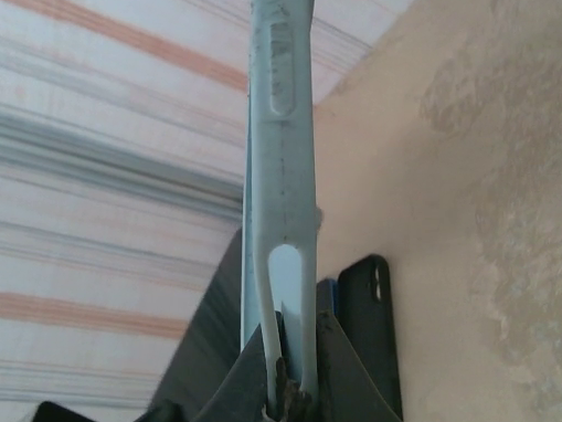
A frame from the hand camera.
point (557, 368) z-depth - 240 mm
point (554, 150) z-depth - 271 mm
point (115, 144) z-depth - 743 mm
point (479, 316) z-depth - 294 mm
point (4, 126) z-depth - 695 mm
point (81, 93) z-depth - 634 mm
